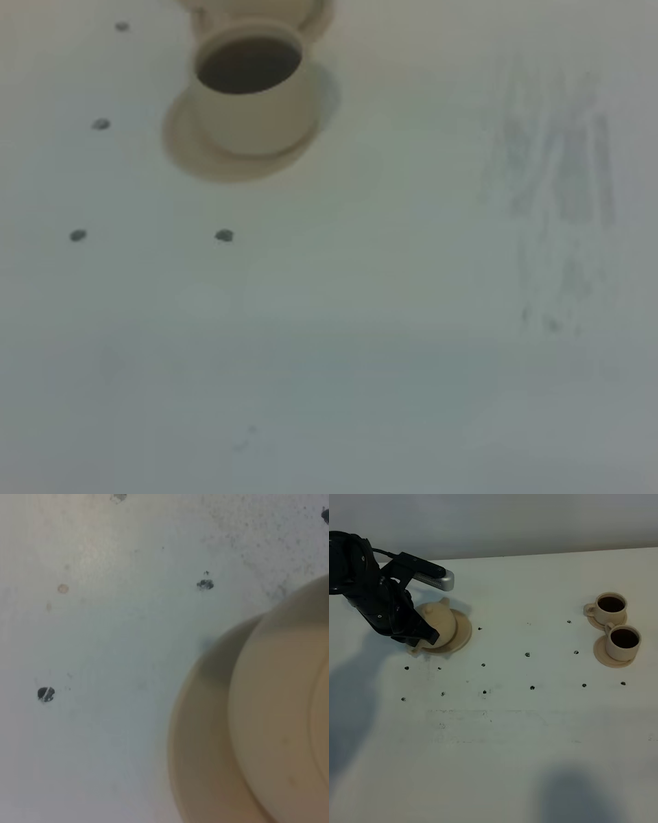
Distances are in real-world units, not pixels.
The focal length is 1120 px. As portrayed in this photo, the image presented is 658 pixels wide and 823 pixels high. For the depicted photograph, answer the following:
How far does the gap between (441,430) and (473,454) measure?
14 millimetres

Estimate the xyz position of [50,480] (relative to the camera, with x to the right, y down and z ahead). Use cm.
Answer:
(-9.9, 8.3, 39.5)

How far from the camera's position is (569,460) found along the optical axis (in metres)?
0.380

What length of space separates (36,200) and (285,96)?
0.121m

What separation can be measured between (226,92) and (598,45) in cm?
17.3

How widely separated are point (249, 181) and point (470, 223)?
100mm

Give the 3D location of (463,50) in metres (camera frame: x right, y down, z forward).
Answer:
(0.063, -0.092, 0.534)

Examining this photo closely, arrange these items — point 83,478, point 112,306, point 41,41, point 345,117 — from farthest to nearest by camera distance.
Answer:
1. point 41,41
2. point 345,117
3. point 112,306
4. point 83,478

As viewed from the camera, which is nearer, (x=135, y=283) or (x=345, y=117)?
(x=135, y=283)

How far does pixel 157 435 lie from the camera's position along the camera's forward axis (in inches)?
15.87

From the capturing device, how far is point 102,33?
575mm

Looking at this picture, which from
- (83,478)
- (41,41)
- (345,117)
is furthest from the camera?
(41,41)

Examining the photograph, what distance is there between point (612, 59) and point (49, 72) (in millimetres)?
270

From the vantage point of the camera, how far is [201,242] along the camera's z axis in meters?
0.468

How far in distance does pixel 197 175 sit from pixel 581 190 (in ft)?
0.538

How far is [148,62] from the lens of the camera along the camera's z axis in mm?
556

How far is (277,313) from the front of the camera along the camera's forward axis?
436 mm

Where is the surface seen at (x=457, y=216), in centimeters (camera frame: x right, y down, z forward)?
(5.3, -1.2, 46.2)

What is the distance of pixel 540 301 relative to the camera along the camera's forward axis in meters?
0.427

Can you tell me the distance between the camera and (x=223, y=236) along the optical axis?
468mm

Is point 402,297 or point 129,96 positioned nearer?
point 402,297

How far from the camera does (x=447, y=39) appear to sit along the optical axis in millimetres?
541

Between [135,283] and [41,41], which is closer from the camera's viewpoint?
[135,283]
